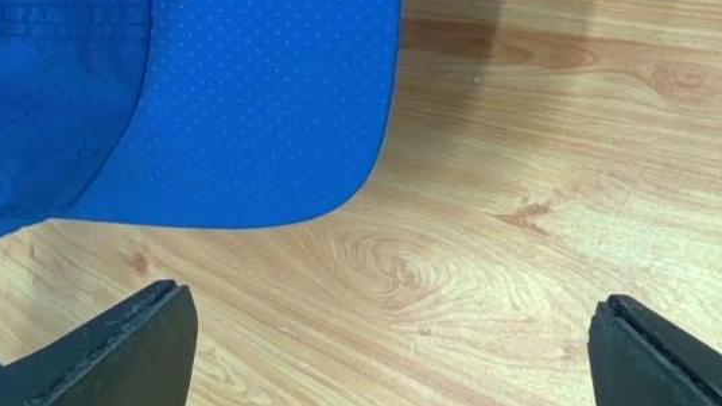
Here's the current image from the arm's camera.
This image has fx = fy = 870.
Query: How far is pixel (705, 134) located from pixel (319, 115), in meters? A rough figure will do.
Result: 0.13 meters
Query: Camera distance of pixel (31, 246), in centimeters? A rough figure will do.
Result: 60 centimeters
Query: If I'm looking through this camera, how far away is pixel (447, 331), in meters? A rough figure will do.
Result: 0.35 meters
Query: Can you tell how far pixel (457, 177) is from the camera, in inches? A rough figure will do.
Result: 14 inches
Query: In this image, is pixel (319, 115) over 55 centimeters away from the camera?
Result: no
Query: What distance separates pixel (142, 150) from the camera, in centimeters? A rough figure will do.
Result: 31 centimeters
